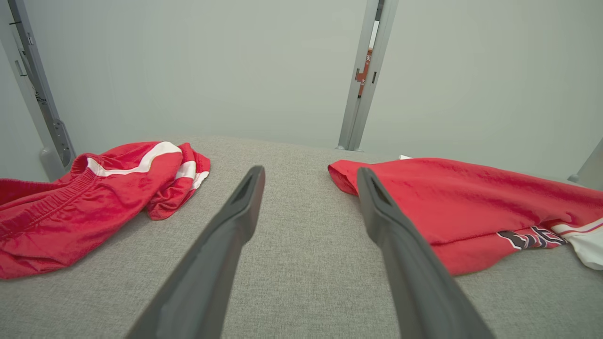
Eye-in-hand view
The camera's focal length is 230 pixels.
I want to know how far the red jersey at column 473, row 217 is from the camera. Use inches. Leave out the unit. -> 10.9
